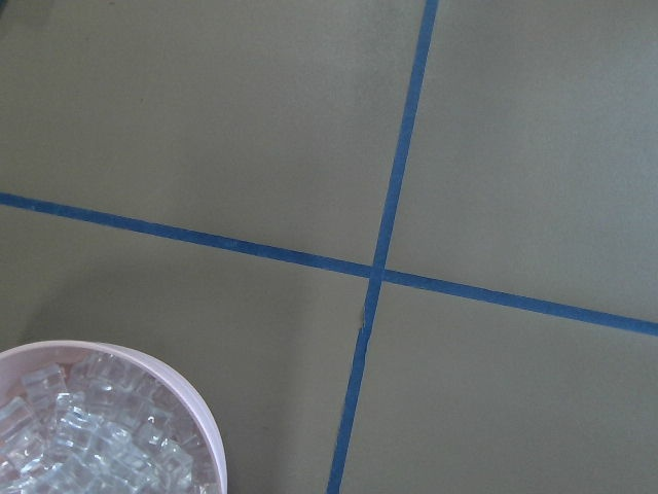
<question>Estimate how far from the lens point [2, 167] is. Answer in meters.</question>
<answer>0.397 meters</answer>
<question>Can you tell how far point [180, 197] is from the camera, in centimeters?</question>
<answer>39.1 centimeters</answer>
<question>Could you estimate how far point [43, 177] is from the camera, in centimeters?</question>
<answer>39.5 centimeters</answer>
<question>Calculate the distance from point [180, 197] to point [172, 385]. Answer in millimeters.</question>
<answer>163 millimeters</answer>
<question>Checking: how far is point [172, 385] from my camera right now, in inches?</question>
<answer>11.4 inches</answer>
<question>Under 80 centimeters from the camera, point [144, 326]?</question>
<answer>yes</answer>
